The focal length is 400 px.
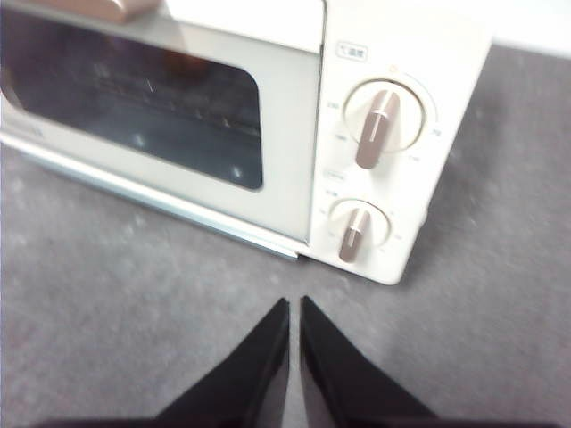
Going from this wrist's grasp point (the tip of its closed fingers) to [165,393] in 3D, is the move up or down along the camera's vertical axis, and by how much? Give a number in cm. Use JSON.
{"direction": "down", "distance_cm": 8.1}

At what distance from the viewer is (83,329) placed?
0.27 m

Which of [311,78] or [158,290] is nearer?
[311,78]

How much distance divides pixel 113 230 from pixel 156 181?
61 mm

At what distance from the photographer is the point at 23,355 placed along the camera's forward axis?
259mm

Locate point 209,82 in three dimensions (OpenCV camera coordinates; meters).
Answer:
(-0.045, -0.070, 0.216)

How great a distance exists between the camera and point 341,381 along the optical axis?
0.248ft

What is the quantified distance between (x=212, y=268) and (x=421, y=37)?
219 mm

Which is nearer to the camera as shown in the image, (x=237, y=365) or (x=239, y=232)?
(x=237, y=365)

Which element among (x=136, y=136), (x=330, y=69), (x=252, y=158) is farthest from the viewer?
(x=136, y=136)

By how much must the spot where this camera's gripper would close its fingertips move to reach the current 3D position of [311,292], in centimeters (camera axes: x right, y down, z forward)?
(1.3, 3.0, 17.3)

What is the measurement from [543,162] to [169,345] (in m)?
0.38

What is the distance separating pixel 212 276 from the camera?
30.3 cm

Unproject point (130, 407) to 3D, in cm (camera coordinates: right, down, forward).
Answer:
(-9.6, 11.6, 24.0)

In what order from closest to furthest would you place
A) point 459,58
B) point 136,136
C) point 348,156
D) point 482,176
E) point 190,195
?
point 459,58, point 348,156, point 136,136, point 190,195, point 482,176

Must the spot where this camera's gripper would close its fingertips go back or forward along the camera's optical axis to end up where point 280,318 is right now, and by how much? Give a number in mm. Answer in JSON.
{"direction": "back", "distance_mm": 19}

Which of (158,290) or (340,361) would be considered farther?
(158,290)

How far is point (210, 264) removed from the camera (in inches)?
12.24

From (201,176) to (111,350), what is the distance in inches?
5.05

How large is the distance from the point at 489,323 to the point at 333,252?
0.12 metres

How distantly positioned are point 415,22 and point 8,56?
0.28 m

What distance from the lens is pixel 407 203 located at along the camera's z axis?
0.21 m

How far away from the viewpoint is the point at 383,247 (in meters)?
0.25

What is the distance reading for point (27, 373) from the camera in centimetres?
25.1

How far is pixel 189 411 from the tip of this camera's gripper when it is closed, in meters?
0.06

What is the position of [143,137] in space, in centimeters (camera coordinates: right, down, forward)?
(-10.3, -5.2, 27.9)

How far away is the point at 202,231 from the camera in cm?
33.3
